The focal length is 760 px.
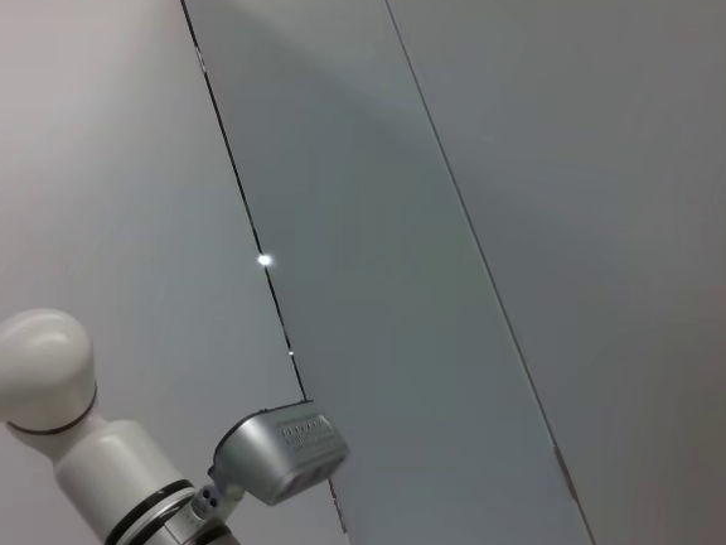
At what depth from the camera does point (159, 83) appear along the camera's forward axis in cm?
109.9

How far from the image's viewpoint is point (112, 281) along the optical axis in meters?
0.948

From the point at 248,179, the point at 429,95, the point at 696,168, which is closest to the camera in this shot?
the point at 696,168

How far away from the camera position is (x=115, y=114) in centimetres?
103.9

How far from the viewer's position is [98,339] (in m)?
0.913

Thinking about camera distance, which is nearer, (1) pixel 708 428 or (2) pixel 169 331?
(1) pixel 708 428

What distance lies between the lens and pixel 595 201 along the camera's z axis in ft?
2.094

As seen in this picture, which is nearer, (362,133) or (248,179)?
(362,133)

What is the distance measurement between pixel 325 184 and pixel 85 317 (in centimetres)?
32.6

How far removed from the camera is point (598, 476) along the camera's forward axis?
2.179 ft

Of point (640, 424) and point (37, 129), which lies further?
point (37, 129)

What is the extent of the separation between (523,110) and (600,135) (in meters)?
0.087

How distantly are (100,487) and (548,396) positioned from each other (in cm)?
39.5

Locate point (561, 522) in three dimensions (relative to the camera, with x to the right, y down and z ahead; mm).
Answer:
(182, 230, 702)

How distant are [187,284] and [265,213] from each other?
0.154m

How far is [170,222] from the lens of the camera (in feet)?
3.362

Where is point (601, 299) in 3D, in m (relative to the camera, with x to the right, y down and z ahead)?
(0.202, 0.023, 0.642)

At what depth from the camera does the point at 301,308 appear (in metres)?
1.028

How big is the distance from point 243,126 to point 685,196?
690 mm

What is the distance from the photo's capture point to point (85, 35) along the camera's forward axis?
1.058 metres

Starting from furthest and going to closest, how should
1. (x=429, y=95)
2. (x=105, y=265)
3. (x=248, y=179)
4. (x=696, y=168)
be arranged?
(x=248, y=179)
(x=105, y=265)
(x=429, y=95)
(x=696, y=168)

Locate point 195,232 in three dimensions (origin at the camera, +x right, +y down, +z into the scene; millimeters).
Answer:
(-226, -54, 1041)

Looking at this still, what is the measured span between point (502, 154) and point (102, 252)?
51.8 cm
